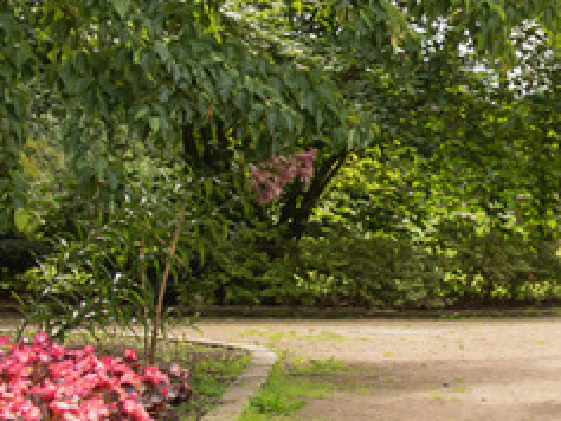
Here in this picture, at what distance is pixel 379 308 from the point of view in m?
14.8

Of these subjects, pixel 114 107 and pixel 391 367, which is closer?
pixel 114 107

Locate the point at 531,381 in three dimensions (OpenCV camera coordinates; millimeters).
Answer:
(1222, 846, 8594)

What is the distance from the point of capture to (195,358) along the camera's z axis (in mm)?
9825

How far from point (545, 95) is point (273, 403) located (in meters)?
7.72

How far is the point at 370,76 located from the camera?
14469mm

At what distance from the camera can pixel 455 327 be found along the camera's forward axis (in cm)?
1313

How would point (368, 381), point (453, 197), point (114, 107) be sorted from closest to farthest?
point (114, 107)
point (368, 381)
point (453, 197)

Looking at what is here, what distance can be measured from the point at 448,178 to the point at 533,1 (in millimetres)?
6573

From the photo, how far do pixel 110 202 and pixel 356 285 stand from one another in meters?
7.73

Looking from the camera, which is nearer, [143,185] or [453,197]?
[143,185]

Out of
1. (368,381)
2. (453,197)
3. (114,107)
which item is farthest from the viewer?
(453,197)

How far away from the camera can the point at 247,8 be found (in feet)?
43.6

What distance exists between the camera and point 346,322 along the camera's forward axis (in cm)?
1385

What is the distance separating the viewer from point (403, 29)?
7.71 metres

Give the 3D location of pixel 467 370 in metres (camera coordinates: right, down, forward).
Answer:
(0.99, 0.86, 9.41)

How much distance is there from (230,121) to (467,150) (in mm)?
7447

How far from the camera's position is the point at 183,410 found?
7.25 m

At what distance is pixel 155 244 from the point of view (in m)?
8.46

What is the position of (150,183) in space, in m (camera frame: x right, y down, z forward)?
(-0.58, -0.13, 8.63)

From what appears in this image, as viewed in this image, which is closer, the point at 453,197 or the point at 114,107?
the point at 114,107

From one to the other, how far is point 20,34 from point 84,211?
1674 millimetres

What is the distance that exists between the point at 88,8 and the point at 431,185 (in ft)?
27.0
